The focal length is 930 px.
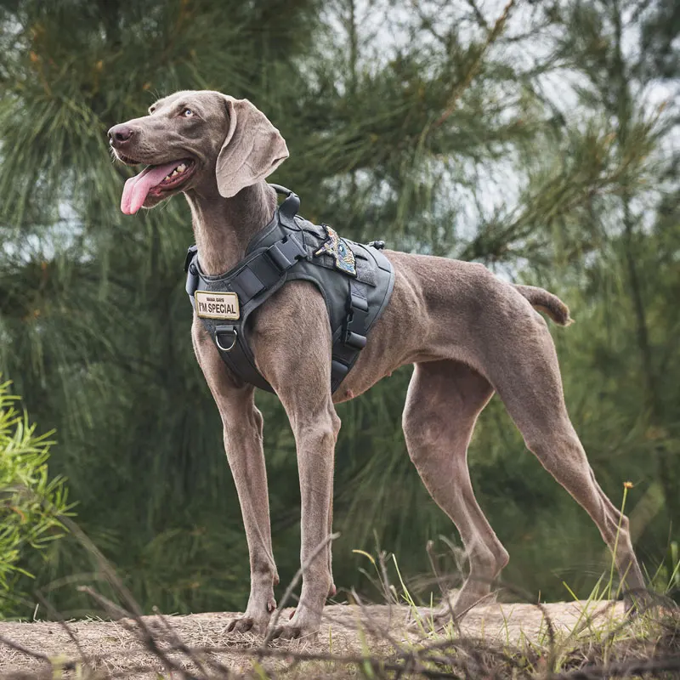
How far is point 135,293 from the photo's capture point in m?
5.80

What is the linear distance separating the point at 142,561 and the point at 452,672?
3841 mm

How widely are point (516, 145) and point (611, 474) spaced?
86.8 inches

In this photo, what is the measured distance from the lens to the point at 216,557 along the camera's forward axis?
215 inches

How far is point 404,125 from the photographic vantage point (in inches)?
223

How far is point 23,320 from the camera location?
208 inches

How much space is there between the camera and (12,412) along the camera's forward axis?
3.85 m

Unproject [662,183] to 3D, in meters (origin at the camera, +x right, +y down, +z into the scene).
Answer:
(2.36, -1.15, 6.79)

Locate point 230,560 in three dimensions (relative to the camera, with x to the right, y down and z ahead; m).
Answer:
(-0.65, 1.31, 5.50)

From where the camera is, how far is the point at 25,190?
5.18 meters

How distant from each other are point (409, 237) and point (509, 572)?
2.19 meters

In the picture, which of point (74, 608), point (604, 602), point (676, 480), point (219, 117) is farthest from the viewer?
point (676, 480)

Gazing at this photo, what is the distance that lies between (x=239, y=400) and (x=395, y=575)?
336cm

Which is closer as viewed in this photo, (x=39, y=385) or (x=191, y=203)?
(x=191, y=203)

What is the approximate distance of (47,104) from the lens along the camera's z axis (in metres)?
5.23

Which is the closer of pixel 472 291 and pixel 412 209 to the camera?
pixel 472 291

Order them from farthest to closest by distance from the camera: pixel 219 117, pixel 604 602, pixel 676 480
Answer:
1. pixel 676 480
2. pixel 604 602
3. pixel 219 117

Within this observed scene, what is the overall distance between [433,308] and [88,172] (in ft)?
9.23

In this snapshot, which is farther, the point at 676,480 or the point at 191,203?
the point at 676,480

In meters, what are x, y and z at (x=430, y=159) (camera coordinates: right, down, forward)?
(0.55, -1.10, 5.66)

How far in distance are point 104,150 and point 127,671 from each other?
400 cm

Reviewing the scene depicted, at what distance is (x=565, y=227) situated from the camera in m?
5.76

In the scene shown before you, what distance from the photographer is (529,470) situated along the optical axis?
238 inches
